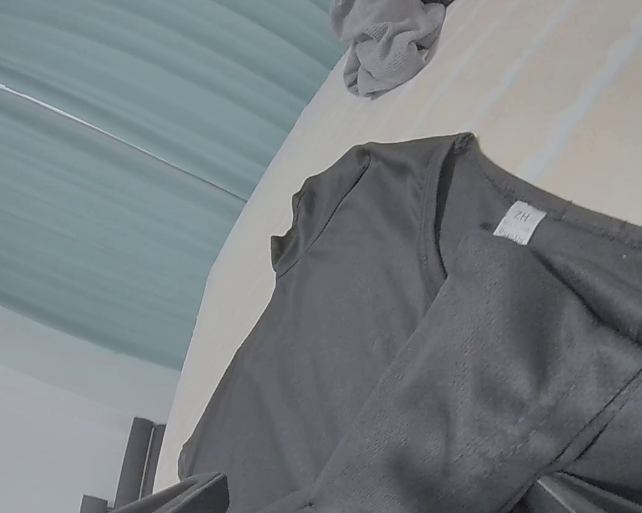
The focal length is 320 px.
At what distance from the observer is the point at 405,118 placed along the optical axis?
11.75 inches

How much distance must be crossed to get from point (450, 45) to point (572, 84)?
0.679ft

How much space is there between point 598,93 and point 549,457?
16.5 cm

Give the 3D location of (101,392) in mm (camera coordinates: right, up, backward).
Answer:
(-1642, -908, -1985)

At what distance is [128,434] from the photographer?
6.330 feet

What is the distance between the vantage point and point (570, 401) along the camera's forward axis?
0.07 metres

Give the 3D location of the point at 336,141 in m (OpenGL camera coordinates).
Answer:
(0.021, 0.175, -0.486)

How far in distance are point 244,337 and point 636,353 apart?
438 mm

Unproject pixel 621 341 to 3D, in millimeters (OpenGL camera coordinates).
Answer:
(88, -21, -67)

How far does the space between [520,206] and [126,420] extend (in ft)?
8.76

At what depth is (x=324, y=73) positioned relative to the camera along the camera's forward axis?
146.1 cm

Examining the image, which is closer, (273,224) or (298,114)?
(273,224)

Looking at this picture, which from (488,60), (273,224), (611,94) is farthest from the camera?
(273,224)

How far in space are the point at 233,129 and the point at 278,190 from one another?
39.65 inches

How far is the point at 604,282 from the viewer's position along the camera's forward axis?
8.1 cm

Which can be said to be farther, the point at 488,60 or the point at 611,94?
the point at 488,60

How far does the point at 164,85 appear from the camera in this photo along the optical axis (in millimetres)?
1420

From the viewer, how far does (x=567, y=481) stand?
56 mm

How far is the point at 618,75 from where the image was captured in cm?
10.8

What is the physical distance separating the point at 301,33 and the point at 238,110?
0.46 m

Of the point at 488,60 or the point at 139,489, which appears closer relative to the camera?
the point at 488,60

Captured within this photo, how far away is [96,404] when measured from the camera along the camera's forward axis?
1927mm

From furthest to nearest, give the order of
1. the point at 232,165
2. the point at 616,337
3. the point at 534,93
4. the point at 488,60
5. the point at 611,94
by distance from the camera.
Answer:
the point at 232,165, the point at 488,60, the point at 534,93, the point at 611,94, the point at 616,337
